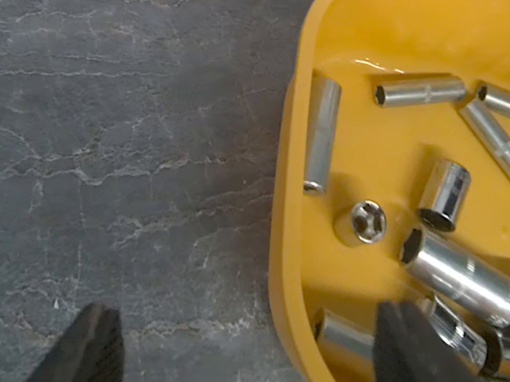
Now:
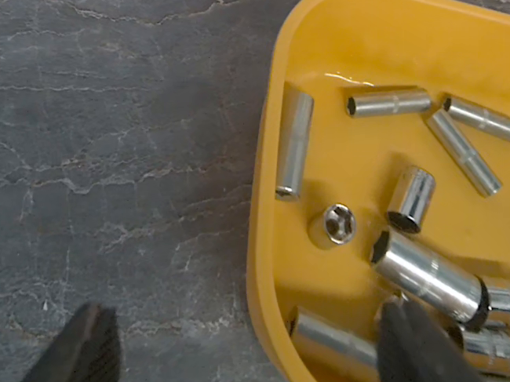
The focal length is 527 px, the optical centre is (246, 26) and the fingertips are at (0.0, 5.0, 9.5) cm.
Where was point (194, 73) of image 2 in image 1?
[213, 58]
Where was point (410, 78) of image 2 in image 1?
[444, 65]
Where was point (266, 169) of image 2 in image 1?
[292, 161]
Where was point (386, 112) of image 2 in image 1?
[418, 102]
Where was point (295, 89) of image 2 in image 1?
[321, 76]
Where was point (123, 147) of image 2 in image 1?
[138, 137]
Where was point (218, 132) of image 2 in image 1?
[238, 121]
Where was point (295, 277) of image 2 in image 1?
[322, 277]
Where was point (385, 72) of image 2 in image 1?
[417, 59]
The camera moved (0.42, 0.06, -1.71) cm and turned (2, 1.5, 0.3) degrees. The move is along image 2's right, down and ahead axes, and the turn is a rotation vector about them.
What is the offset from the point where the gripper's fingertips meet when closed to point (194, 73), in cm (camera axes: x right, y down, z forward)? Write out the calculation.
Match in image 1: (213, 58)
Lens distortion: small
Without the rotation = (213, 58) rotated by (-2, -1.5, -0.3) degrees = (199, 77)
Shift in x = 199 - 194 = 5 px, too small to triangulate
Depth: about 27.1 cm
Right of the camera: about -2.6 cm
Down from the camera: about 2.2 cm
Offset = (right, down, depth) - fingertips = (-2.6, 2.2, 27.1) - (0.0, 5.0, 9.5) = (-2.6, -2.8, 17.6) cm
Is that point where the fingertips would close? no
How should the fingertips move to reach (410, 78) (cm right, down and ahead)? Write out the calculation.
Match in image 1: (444, 65)
Lens distortion: small
Without the rotation = (444, 65) rotated by (-2, -1.5, -0.3) degrees = (429, 82)
Shift in x = 429 - 410 = 19 px
Pixels from centre = 429 - 246 = 183 px
Depth = (focal length * move right - pixels from centre * move ahead) / shift = (527 * 0.42 - 183 * (-1.71)) / 19 = (221.34 - (-312.93)) / 19 = 534.27 / 19 = 28.1 cm
Right of the camera: about 8.8 cm
Down from the camera: about 2.6 cm
Offset = (right, down, depth) - fingertips = (8.8, 2.6, 28.1) - (0.0, 5.0, 9.5) = (8.8, -2.4, 18.6) cm
Is that point where the fingertips would close? no
